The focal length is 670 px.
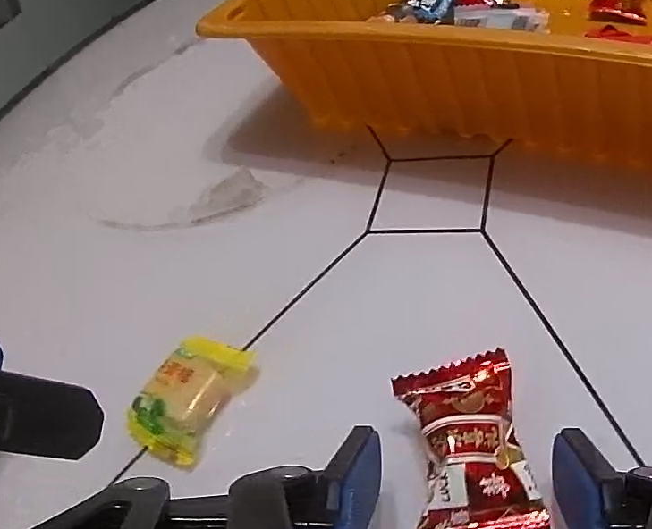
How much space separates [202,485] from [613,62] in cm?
19.2

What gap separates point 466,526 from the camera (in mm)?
159

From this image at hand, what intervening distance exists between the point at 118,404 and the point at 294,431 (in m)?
0.073

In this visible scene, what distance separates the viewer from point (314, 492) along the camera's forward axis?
96 mm

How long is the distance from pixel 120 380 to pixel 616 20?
0.996ft

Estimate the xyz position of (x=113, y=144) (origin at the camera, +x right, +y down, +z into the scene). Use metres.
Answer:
(-0.127, -0.070, 0.376)

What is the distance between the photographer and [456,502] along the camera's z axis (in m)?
0.160

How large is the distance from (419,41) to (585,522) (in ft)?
0.585

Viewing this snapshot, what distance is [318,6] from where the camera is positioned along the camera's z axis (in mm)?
335

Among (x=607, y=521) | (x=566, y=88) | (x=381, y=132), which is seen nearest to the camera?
(x=607, y=521)

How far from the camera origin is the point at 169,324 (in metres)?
0.257

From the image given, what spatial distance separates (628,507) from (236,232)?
0.720 feet

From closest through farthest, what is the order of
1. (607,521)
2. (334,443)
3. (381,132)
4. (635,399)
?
(607,521), (635,399), (334,443), (381,132)

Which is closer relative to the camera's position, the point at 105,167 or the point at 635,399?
the point at 635,399

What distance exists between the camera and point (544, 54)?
0.214 meters

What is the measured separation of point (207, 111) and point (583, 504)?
1.049 feet

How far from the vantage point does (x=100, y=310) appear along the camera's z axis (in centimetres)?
27.6

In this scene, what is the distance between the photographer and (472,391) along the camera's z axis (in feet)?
0.588

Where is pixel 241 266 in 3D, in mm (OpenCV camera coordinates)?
(-34, 1, 268)

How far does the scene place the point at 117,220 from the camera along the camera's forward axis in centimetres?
31.9

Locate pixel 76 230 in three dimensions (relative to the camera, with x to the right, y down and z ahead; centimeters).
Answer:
(-12.8, -1.7, 32.4)

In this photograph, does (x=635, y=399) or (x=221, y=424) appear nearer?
(x=635, y=399)
